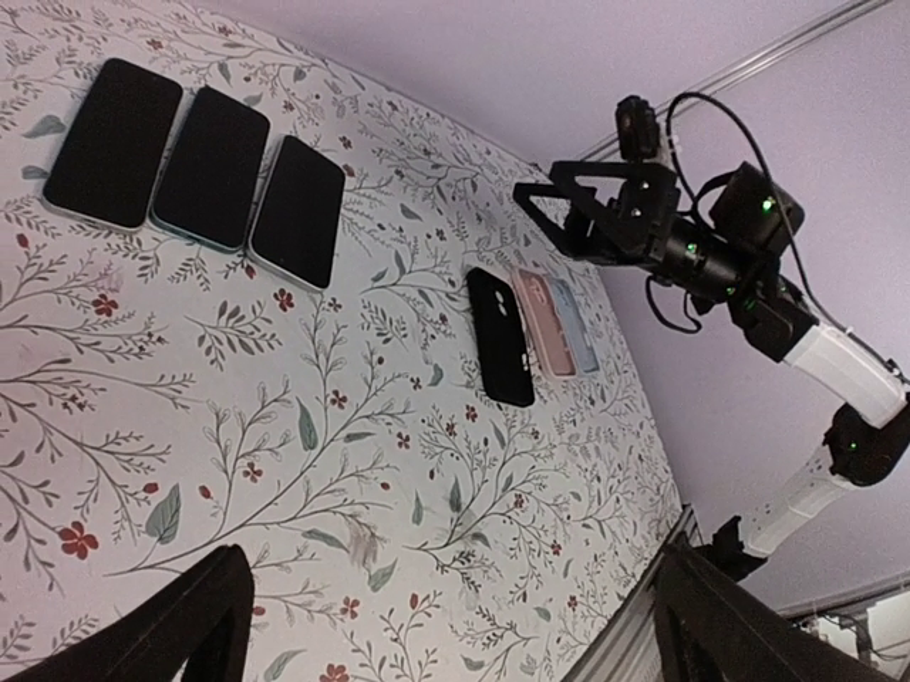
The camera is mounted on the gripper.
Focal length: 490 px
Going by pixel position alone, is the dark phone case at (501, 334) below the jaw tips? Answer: No.
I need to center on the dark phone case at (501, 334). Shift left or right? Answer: Right.
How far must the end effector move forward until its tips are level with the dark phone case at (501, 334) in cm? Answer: 40.9 cm.
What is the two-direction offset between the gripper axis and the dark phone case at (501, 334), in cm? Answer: Right by 5.2 cm; down by 13.7 cm.
